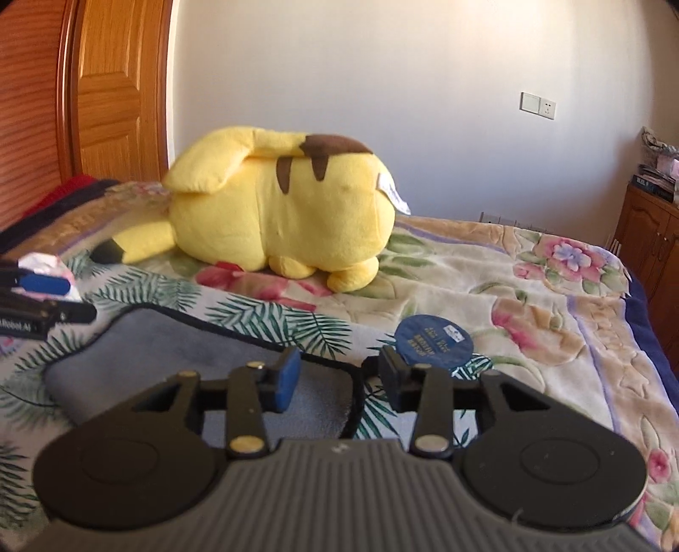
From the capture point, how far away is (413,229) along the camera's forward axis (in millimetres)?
616

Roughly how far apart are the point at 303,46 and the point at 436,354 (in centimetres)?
141.4

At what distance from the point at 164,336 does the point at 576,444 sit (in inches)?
13.23

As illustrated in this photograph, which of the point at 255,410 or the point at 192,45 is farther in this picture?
the point at 192,45

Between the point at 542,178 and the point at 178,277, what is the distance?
53.93 inches

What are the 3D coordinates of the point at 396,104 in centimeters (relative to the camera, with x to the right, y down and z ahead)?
(22.6, -72.1, 115.1)

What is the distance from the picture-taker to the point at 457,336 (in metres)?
0.25

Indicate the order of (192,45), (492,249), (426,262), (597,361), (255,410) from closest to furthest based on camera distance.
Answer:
1. (255,410)
2. (597,361)
3. (426,262)
4. (492,249)
5. (192,45)

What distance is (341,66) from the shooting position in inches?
44.16

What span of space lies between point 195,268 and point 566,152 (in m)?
1.42

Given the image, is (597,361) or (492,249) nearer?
(597,361)

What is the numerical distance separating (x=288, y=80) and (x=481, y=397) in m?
1.48

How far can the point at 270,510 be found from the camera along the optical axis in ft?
0.13

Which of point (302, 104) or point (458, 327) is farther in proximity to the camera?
point (302, 104)

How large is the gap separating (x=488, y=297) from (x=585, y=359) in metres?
0.18

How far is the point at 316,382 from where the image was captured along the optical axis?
10.24 inches

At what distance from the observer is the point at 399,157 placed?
1.26 meters

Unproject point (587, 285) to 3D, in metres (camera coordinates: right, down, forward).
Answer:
(0.482, 0.015, 0.476)

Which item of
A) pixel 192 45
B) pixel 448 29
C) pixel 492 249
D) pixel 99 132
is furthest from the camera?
pixel 192 45

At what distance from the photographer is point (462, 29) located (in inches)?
35.59

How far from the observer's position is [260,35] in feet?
3.63

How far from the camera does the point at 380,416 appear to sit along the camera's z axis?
0.24 meters

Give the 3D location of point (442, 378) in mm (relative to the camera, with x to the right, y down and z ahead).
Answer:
(30, 29, 86)
